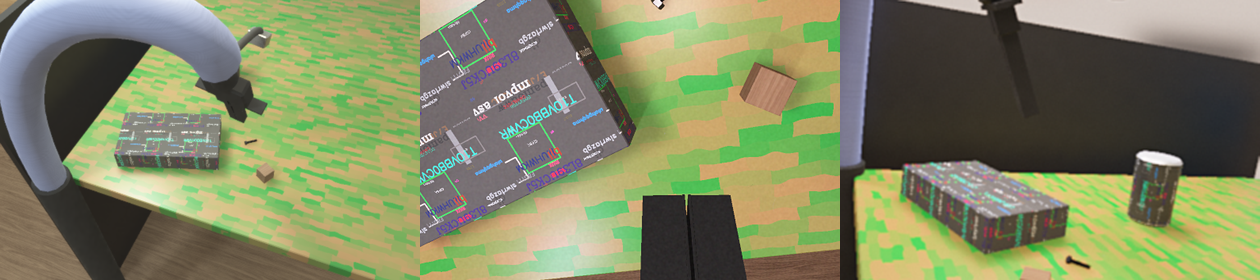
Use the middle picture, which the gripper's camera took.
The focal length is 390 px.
The side-to-side move that centers the gripper on the box @ (498, 110) is 12.6 cm to the left.
From the hand's current position, the cube @ (767, 89) is to the right.
